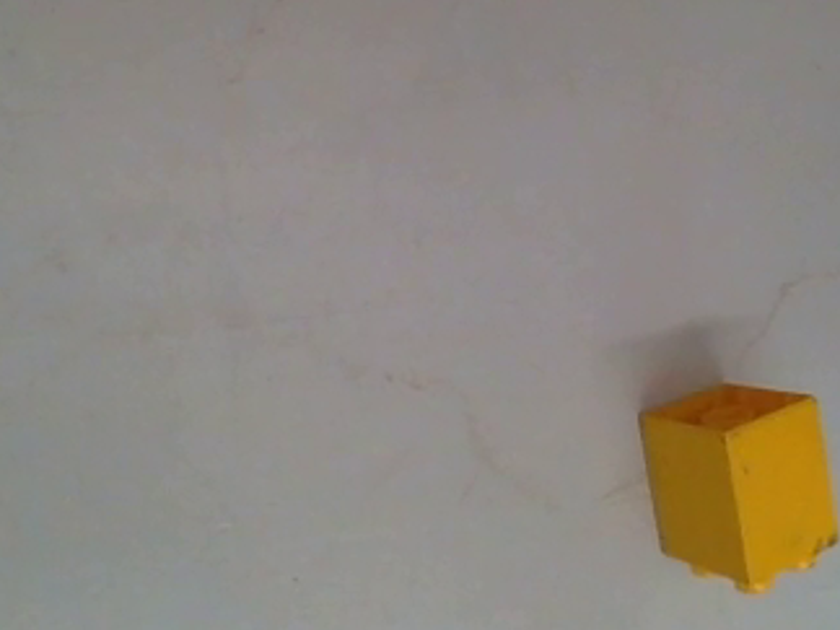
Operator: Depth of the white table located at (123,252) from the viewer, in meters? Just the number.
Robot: 0.204
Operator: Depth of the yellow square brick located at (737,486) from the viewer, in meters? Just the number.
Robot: 0.241
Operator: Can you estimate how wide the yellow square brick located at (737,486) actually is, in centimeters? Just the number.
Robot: 4.5
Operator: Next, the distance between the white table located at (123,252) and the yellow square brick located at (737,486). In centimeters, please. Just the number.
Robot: 15.0
